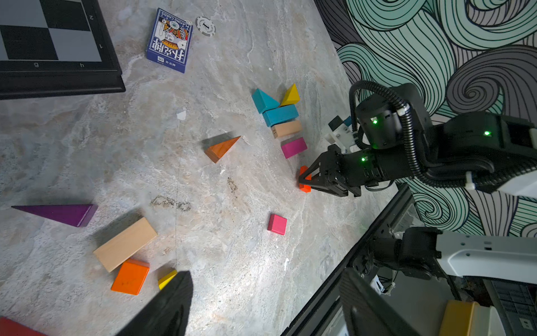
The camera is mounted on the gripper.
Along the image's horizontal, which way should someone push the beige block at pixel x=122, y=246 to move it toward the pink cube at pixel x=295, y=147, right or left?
right
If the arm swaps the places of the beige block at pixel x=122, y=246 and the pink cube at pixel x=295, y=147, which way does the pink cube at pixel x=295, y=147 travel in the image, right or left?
left
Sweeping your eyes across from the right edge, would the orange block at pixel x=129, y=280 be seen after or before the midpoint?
after
